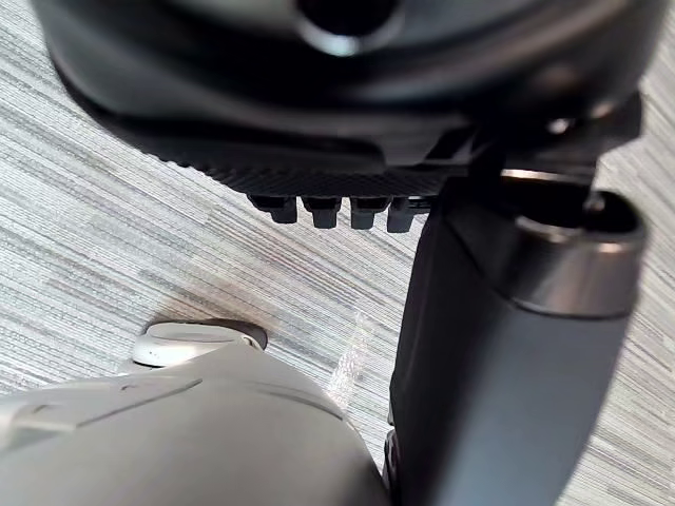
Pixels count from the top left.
[request] How far back from the lens is the surface at (42, 356)? Round it.
[reply] 48 cm.
[request] For this image, determine the depth of the surface at (405, 162). Round it.
[reply] 5 cm.
[request] Camera distance of the surface at (39, 241)? Round it.
[reply] 48 cm.
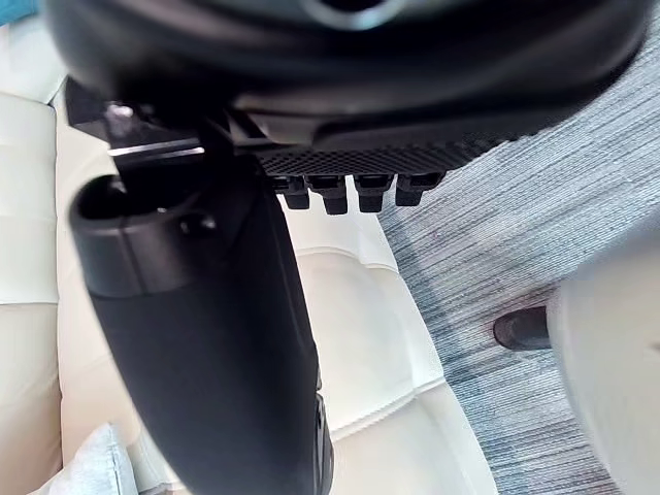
[request] How far back from the lens is the surface at (173, 449)? Round it.
[reply] 6 cm.
[request] For this image, determine the depth of the surface at (51, 218). Round it.
[reply] 67 cm.
[request] Camera distance of the surface at (369, 462)? Round it.
[reply] 29 cm.
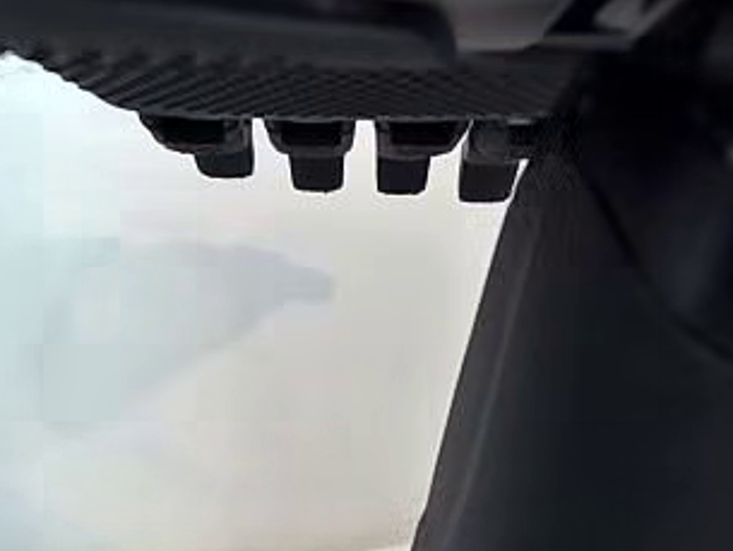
[request] How far back from the lens is the surface at (157, 460)? Round it.
[reply] 25 cm.
[request] For this image, determine the depth of the surface at (508, 451). Round it.
[reply] 6 cm.
[request] Camera distance of the surface at (25, 333)? Round it.
[reply] 26 cm.
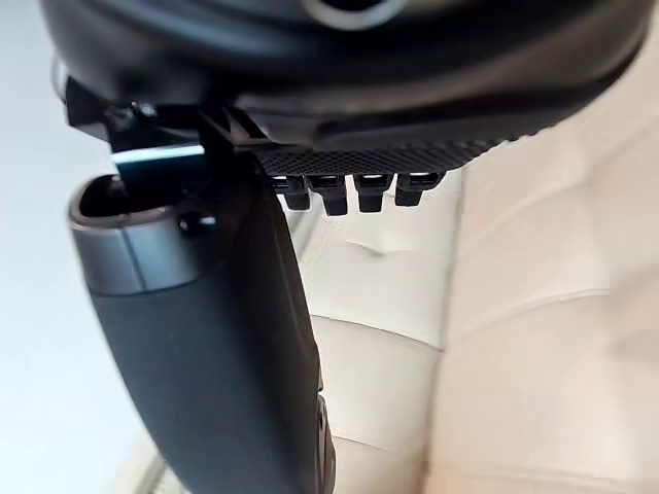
[request] How far back from the lens is the surface at (193, 422)? Round it.
[reply] 6 cm.
[request] For this image, determine the depth of the surface at (528, 134). Round it.
[reply] 6 cm.
[request] Camera distance of the surface at (280, 161)? Round it.
[reply] 7 cm.
